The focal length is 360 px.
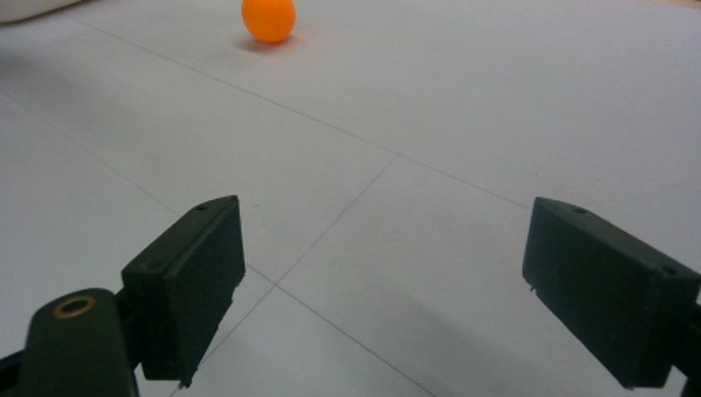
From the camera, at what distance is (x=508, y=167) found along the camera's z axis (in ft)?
0.59

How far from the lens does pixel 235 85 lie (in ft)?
0.78

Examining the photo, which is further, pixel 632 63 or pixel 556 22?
pixel 556 22

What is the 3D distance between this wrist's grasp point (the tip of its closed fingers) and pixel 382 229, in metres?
0.04

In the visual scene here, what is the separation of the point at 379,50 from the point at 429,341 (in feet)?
0.71

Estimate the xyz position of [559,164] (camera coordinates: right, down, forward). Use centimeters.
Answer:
(10.6, -1.7, 18.0)

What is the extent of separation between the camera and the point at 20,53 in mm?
280

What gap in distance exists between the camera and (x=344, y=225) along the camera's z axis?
15.7cm

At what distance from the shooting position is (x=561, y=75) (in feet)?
0.78

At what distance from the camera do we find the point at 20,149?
19.7 cm

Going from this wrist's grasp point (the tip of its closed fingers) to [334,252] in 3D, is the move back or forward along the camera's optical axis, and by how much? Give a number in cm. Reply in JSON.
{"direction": "forward", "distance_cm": 3.5}

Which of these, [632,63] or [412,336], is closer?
[412,336]

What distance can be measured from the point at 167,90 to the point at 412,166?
0.563 feet

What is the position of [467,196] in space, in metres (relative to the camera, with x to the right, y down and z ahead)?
(0.054, -0.001, 0.167)

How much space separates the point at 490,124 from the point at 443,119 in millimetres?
26

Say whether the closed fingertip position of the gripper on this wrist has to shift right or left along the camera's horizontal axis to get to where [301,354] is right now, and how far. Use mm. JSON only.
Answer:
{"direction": "left", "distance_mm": 25}

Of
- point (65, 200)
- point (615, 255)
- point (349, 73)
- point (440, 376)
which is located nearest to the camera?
point (615, 255)

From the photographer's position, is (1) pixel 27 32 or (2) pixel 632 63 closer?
(2) pixel 632 63

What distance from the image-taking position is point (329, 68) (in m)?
0.25

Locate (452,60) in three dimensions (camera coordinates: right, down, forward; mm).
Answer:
(73, -98, 255)

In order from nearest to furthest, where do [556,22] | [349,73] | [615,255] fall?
[615,255], [349,73], [556,22]

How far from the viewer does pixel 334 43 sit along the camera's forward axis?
27.7cm

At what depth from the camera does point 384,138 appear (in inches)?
7.76

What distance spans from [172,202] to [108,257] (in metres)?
0.04

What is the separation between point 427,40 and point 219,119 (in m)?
0.17

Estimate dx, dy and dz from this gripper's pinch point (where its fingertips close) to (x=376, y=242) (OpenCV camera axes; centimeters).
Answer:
(0.2, 1.2, 3.8)
